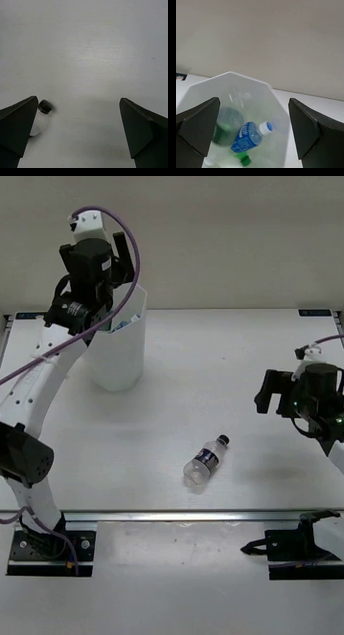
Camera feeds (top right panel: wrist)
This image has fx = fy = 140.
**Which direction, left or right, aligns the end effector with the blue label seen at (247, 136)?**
left

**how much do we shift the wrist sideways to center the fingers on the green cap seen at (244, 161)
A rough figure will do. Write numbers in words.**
four centimetres to the left

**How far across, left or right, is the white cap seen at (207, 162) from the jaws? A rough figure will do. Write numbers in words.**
sixteen centimetres to the left

